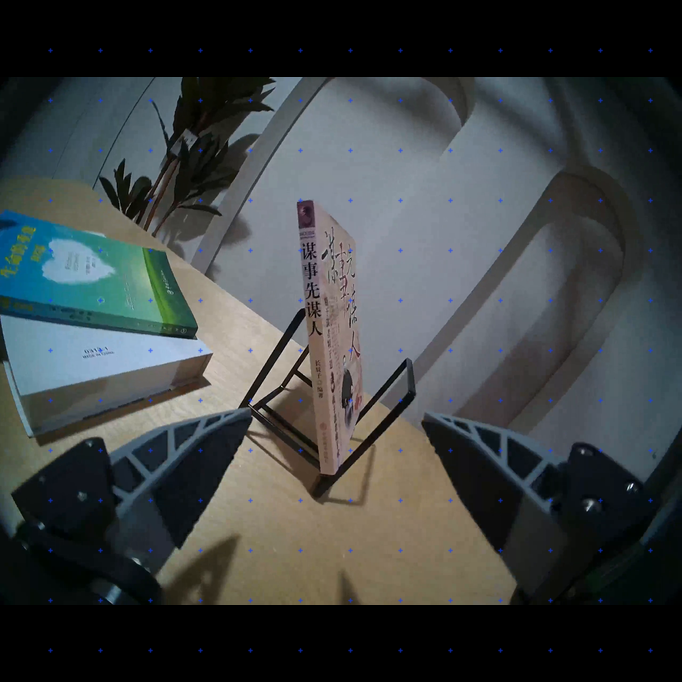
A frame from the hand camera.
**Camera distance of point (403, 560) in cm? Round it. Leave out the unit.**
22

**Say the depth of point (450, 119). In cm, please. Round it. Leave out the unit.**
117

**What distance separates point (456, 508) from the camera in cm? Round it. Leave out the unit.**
35

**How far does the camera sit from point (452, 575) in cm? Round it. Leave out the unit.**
23

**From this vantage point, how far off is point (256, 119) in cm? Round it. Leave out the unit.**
113

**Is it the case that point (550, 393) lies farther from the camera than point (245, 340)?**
yes

